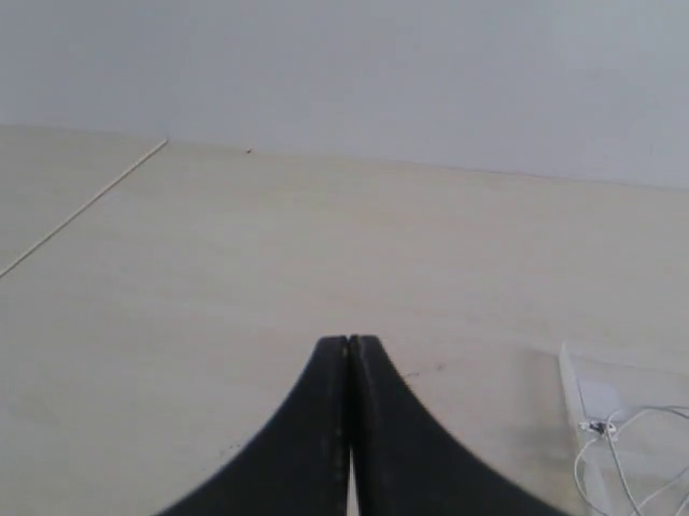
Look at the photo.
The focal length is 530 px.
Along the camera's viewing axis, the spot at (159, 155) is 701 mm out.
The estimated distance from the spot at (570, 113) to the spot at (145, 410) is 537 mm.
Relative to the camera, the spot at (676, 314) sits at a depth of 448 mm.
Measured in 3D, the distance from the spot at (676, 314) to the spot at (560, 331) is 108 mm.
